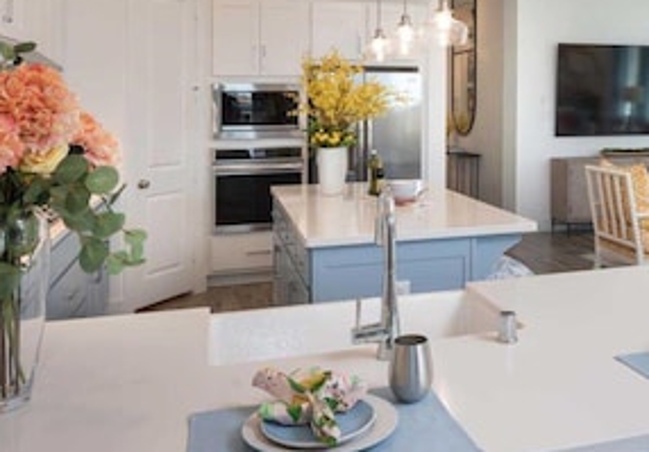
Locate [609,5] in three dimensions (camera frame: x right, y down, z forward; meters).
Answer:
(3.08, -2.39, 7.66)

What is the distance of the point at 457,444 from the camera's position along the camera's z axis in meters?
1.08

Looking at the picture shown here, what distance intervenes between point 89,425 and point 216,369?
0.93ft

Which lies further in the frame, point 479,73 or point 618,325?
point 479,73

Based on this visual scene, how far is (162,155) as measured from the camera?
5510 millimetres

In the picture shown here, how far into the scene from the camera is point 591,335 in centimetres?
155

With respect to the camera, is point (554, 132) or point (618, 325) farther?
point (554, 132)

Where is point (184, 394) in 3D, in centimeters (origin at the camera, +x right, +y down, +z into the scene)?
(-23, 29, 137)

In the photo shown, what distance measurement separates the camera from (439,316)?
2.00 metres

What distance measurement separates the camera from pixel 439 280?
294 cm

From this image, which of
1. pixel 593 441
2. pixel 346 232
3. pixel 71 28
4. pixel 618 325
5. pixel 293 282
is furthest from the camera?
pixel 71 28

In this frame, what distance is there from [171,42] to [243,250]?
161cm

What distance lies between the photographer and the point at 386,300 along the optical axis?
1514 millimetres

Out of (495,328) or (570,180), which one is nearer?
(495,328)

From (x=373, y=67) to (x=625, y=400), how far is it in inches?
197

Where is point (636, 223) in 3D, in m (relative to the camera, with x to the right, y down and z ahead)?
(2.02, -0.01, 4.60)

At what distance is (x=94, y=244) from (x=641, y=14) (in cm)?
786

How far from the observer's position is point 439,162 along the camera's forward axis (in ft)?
20.3

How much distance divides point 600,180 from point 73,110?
450 cm

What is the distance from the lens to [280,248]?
13.7 feet

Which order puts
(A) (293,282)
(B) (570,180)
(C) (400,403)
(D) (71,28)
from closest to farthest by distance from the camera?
(C) (400,403)
(A) (293,282)
(D) (71,28)
(B) (570,180)

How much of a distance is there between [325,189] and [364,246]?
1345mm

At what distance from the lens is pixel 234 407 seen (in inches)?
50.7
